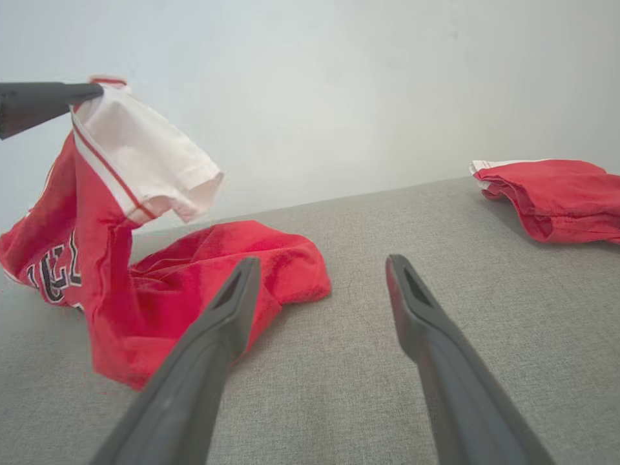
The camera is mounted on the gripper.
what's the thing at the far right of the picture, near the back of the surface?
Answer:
a folded red and white cloth
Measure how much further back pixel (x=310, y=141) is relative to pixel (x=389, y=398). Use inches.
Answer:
~17.1 inches
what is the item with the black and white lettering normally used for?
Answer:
wearing, e.g. for sports
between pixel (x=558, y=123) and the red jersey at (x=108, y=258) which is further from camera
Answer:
Pixel (x=558, y=123)
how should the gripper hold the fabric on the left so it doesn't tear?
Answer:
gently, pinching without yanking
